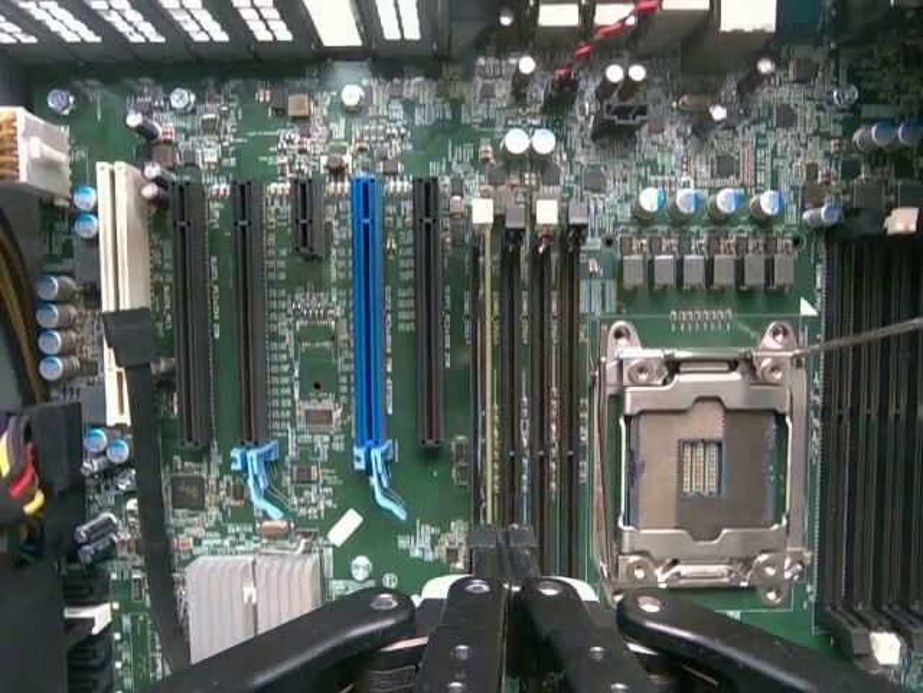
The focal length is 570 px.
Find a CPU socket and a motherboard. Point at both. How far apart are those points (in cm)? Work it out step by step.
CPU socket: at (700, 491), depth ≈ 20.2 cm
Motherboard: at (498, 288), depth ≈ 19.8 cm
Gap across the image ≈ 10.2 cm
Depth gap = 20.2 - 19.8 = 0.4 cm
Distance = √(gap across the image² + depth gap²) = √(10.2² + 0.4²) = 10.2 cm
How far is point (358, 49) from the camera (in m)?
0.190
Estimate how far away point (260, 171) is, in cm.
19.8
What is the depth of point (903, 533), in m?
0.203
